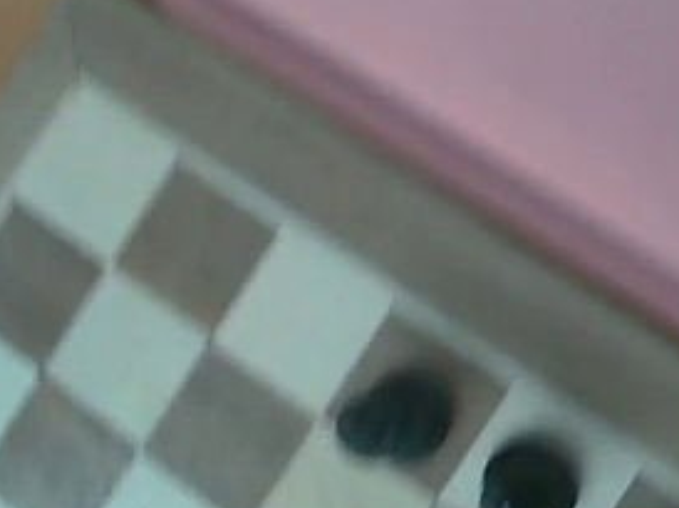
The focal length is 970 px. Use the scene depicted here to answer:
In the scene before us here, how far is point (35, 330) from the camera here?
23.0 centimetres

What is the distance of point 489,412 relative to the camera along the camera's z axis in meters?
0.202

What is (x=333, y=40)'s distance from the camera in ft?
0.794

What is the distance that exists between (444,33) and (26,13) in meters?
0.116

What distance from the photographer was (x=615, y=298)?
0.199m

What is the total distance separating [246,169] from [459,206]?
0.049 metres

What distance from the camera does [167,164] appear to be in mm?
226

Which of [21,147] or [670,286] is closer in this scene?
[670,286]

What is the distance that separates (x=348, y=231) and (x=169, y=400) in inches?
2.18

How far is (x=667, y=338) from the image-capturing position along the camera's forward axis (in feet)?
0.640

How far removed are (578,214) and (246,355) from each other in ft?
0.270

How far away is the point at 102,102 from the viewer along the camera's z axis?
232 mm

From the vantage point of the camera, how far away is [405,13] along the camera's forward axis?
0.238m

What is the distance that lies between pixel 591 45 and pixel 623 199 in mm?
37

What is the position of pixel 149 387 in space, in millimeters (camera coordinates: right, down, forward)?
(-43, 30, 222)

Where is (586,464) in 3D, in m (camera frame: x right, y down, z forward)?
(0.051, 0.043, 0.196)

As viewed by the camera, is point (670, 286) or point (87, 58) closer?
point (670, 286)

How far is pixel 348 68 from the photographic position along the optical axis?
9.45 inches

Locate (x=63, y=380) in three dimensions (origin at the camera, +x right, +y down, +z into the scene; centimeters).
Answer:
(-6.4, 2.9, 22.7)

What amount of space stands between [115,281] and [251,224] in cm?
3.5
